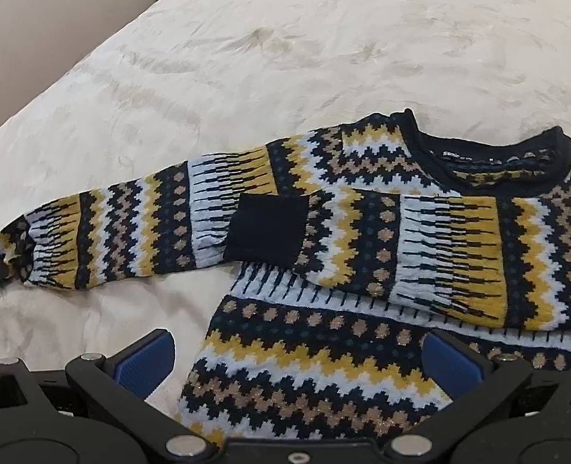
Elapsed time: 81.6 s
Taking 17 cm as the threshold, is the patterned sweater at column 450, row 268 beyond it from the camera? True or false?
true
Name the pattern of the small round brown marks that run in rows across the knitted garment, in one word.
Dots
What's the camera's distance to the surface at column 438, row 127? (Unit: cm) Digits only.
35.6
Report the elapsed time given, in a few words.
81.6 seconds
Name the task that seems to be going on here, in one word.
Folding
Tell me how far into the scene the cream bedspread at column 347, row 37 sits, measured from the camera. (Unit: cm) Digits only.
50.4
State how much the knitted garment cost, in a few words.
Can't tell from the photo
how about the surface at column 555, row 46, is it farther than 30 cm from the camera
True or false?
true
